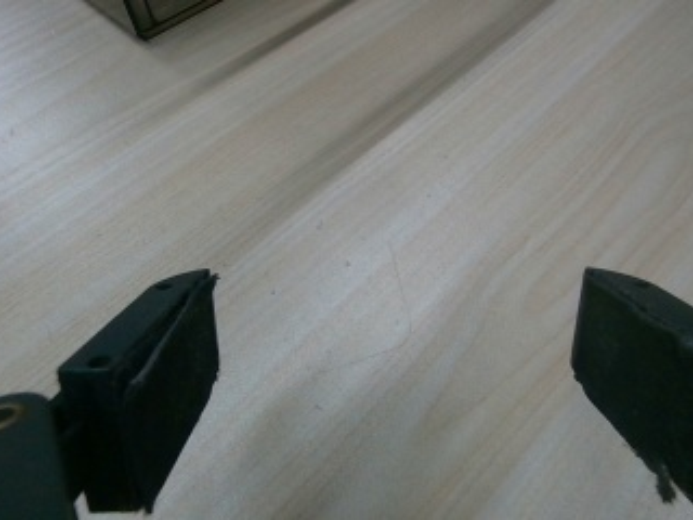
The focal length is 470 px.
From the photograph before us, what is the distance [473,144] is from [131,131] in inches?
5.18

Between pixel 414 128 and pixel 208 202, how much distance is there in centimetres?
8.3

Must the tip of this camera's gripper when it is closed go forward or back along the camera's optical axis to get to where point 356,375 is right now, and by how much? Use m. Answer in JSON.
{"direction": "forward", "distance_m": 0.021}

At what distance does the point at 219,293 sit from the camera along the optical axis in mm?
148

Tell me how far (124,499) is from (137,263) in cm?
10.0

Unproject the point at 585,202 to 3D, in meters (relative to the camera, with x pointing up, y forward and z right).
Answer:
(0.021, 0.165, 0.086)

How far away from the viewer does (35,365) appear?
13.6 cm

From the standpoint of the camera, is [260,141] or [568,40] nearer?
[260,141]

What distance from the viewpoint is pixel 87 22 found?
0.216 m

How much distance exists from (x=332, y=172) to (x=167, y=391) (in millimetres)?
113

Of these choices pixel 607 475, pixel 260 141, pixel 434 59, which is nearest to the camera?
pixel 607 475

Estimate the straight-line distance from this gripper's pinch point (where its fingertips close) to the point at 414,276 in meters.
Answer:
0.039

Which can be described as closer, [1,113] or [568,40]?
[1,113]

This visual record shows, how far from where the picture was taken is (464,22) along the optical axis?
0.217m

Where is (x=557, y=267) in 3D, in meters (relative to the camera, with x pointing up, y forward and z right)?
(-0.002, 0.152, 0.069)

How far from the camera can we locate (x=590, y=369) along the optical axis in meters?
0.091

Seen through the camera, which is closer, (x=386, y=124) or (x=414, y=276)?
(x=414, y=276)

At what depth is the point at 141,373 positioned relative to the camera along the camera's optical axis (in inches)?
2.69

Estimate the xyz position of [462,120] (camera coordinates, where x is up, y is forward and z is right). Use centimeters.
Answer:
(5.6, 18.6, 4.6)

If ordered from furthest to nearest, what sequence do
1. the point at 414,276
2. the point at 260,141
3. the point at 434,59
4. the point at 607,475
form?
the point at 434,59 > the point at 260,141 > the point at 414,276 > the point at 607,475

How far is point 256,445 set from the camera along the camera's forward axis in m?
0.125

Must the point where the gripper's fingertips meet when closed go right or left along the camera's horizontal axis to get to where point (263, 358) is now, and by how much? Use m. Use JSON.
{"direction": "left", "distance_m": 0.037}

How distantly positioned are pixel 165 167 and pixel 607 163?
165 millimetres

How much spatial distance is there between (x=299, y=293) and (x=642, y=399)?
0.096m

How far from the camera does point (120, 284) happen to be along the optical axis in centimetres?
15.0

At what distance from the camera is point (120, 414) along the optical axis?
0.207 feet

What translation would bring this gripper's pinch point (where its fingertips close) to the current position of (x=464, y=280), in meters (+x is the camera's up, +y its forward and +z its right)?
(0.001, 0.036, 0.025)
